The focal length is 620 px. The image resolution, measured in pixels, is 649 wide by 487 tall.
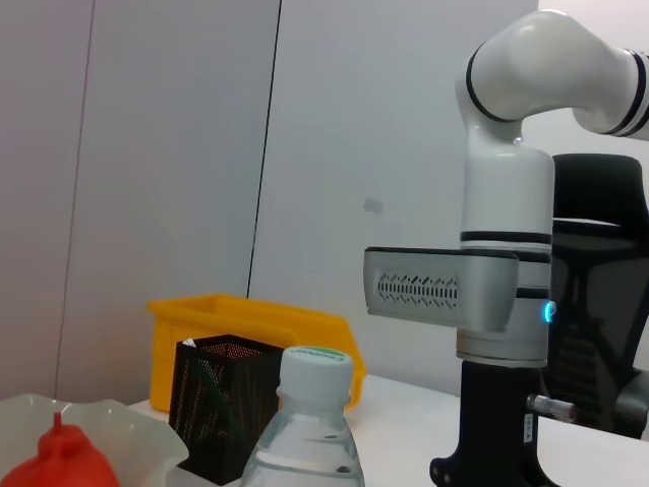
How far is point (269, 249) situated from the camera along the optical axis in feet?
3.316

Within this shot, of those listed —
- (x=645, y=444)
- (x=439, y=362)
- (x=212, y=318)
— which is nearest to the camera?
(x=212, y=318)

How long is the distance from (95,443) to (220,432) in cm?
10.0

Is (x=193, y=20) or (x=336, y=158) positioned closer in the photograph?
(x=193, y=20)

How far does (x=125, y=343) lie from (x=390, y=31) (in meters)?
0.593

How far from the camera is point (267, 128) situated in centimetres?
101.0

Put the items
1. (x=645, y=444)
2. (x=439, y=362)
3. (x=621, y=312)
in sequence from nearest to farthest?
(x=645, y=444), (x=439, y=362), (x=621, y=312)

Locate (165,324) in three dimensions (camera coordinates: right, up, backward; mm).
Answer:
(-170, -87, -662)

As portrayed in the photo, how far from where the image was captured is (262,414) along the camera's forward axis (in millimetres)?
556

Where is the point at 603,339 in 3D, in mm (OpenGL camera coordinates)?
(713, -245, -1605)

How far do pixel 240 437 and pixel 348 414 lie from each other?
235 mm

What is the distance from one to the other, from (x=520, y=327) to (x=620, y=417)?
3.135 ft

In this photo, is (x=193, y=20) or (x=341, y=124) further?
(x=341, y=124)

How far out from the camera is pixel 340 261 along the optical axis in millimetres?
974

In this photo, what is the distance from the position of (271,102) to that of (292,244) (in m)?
0.235

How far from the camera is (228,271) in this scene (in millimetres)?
952

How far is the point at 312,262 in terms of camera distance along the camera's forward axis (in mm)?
988

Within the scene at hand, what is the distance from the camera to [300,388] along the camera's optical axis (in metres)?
0.261

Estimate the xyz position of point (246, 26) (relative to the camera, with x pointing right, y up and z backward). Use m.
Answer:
(-0.115, 0.322, -0.924)

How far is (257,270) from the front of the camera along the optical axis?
1.017 m

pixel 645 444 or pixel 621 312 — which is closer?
pixel 645 444

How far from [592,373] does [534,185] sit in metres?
1.312

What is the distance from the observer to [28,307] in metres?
0.614
